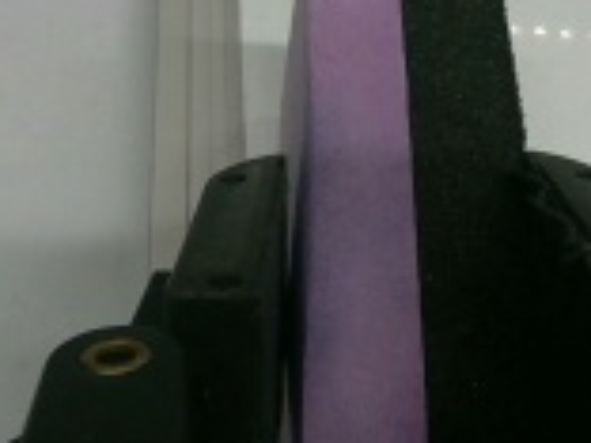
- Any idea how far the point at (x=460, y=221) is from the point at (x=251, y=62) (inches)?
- Taking depth into account, the point at (x=460, y=221) and the point at (x=251, y=62) are 3.5 in apart.
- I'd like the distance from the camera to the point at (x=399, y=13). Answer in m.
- In camera coordinates, the point at (x=399, y=13) has a depth of 0.099 m.
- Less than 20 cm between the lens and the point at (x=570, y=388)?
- Yes.
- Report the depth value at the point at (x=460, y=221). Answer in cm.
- In this image, the depth of the point at (x=460, y=221) is roughly 8.7 cm.
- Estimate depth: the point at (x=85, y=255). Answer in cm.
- The estimated depth of the point at (x=85, y=255) from the camera is 15.5 cm.
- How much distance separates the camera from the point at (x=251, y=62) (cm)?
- The distance from the camera to the point at (x=251, y=62) is 16.7 cm.
